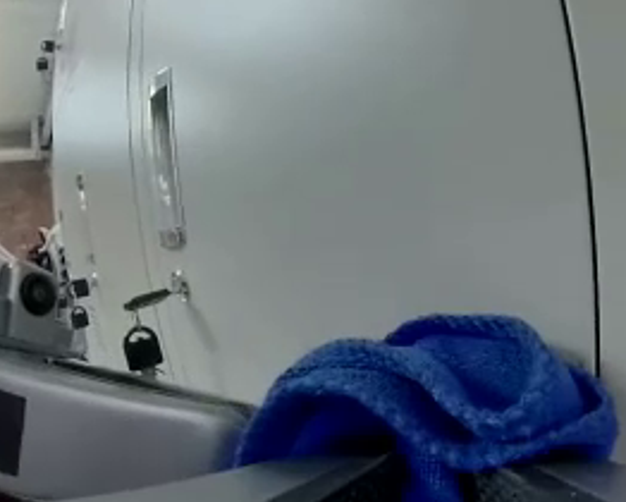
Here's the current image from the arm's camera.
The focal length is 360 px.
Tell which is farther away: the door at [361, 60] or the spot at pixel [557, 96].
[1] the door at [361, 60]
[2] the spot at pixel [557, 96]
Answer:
[1] the door at [361, 60]
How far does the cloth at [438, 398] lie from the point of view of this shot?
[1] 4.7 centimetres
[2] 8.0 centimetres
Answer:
[2] 8.0 centimetres
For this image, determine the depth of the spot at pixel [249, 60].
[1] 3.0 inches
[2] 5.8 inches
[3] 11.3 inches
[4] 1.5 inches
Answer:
[2] 5.8 inches
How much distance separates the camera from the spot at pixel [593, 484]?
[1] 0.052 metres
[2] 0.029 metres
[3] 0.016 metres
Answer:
[1] 0.052 metres
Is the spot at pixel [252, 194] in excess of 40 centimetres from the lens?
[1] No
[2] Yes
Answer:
[1] No
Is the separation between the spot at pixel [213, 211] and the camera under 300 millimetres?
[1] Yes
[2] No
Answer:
[1] Yes
